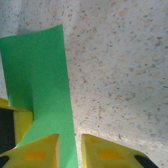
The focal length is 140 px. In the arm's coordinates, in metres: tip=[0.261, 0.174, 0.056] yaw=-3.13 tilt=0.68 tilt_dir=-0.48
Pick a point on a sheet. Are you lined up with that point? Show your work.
Sheet: at (37, 65)
Spot straight below the gripper: (100, 118)
Error right in the picture ≈ -0.076 m
Error up in the picture ≈ 0.050 m
Picture right, in the arm's axes = (cos(yaw), sin(yaw)) = (cos(-3.13), sin(-3.13)) = (-1.000, -0.012)
Picture up, in the arm's axes = (-sin(yaw), cos(yaw)) = (0.012, -1.000)
Move = error right × picture right + error up × picture up = -0.076 × (-1.000, -0.012) + 0.050 × (0.012, -1.000) = (0.077, -0.049) m
Goal = tip + move = (0.261, 0.174) + (0.077, -0.049) = (0.338, 0.125) m
Length of the move = √(0.077² + (-0.049)²) = 0.091 m
Lined up (within 0.02 m)? 0.091 ≥ 0.02, so no
